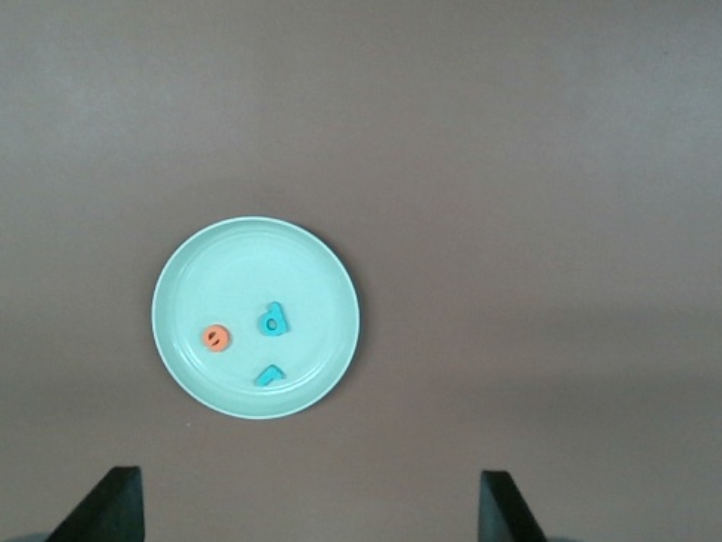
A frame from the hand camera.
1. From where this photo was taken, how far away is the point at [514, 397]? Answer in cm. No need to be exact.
Approximately 58 centimeters.
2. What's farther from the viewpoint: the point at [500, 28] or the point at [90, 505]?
The point at [500, 28].
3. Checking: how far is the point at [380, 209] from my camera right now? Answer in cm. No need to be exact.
Approximately 55 centimeters.
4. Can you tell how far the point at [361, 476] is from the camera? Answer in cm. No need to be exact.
Approximately 59 centimeters.
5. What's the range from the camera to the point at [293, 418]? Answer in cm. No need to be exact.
Approximately 59 centimeters.
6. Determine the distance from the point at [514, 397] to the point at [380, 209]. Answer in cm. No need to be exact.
Approximately 23 centimeters.
